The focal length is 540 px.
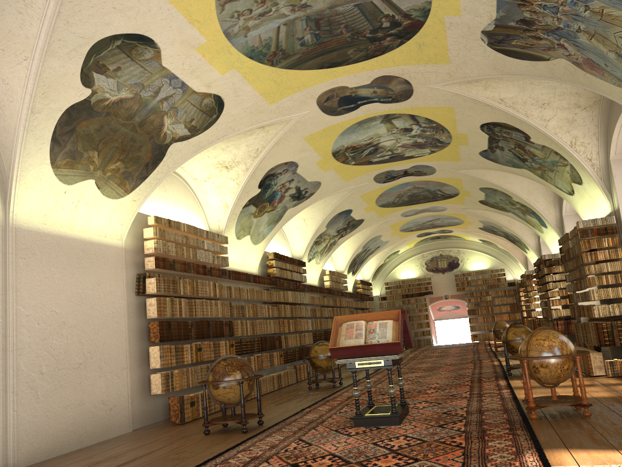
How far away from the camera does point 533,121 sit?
1350 centimetres

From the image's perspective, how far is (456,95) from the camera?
13.4 meters

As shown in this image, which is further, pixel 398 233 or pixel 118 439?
pixel 398 233

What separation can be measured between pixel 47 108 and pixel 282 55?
466 centimetres

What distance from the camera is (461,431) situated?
818cm

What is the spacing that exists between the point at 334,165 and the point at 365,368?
10.1 metres

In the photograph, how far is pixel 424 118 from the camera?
603 inches

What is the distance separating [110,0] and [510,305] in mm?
34186

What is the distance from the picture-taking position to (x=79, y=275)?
35.2 ft

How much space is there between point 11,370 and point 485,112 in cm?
1215

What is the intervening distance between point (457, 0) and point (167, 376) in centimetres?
971

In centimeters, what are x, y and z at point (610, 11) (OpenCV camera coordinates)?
(441, -343, 793)

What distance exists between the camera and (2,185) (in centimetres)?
936

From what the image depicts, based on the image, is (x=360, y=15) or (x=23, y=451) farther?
(x=360, y=15)

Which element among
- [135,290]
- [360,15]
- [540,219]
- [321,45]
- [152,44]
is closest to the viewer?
[152,44]

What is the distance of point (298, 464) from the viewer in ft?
23.2

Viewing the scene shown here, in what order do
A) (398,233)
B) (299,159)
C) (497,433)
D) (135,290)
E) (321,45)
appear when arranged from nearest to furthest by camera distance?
(497,433), (321,45), (135,290), (299,159), (398,233)

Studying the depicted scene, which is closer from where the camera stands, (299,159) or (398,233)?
(299,159)

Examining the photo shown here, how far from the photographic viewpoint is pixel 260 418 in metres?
10.8

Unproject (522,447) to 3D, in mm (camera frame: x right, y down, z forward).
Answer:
(2677, 2579, 6831)

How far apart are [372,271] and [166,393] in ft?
87.7

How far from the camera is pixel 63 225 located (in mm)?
10494

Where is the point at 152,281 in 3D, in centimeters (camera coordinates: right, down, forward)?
(-366, 85, 1245)
